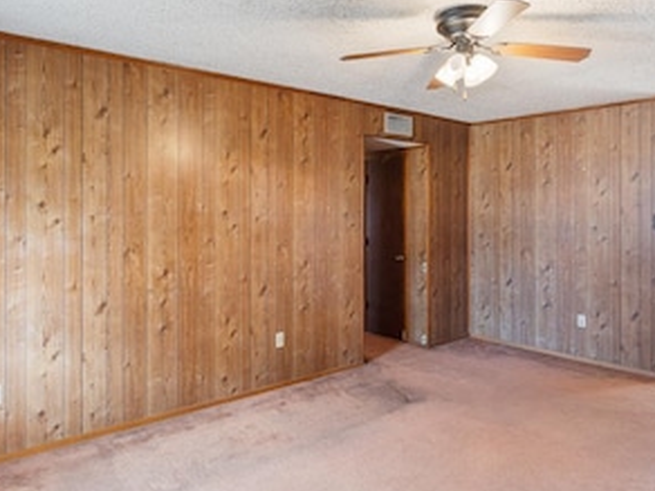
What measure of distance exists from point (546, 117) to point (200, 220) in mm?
3662

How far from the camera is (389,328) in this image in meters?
6.17

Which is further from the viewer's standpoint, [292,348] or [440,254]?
[440,254]

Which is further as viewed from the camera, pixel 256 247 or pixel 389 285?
pixel 389 285

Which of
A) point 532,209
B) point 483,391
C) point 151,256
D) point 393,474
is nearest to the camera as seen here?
point 393,474

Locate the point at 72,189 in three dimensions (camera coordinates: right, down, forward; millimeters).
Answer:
(-1561, -353, 3278)

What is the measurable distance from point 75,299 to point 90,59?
1497 millimetres

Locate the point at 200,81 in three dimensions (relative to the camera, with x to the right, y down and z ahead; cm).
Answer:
(-92, -119, 382)

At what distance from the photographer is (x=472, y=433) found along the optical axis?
3.53 meters

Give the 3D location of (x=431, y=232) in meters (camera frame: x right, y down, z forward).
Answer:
(1.09, -0.16, 5.63)

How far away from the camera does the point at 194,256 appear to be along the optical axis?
12.7 ft

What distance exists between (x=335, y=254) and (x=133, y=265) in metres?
1.82

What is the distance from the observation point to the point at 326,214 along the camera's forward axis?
4.69 metres

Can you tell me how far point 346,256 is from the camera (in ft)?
16.0

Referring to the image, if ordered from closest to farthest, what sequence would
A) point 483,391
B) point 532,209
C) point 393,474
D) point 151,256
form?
1. point 393,474
2. point 151,256
3. point 483,391
4. point 532,209

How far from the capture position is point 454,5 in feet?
8.24

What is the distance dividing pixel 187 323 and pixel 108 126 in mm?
1453

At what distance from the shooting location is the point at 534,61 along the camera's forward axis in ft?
11.6

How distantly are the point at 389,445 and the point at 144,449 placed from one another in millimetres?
1479

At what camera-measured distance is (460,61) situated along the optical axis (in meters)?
2.61

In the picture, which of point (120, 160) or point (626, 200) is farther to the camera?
point (626, 200)

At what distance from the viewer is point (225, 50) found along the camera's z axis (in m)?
3.32

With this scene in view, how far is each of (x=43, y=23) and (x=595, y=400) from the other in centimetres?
448
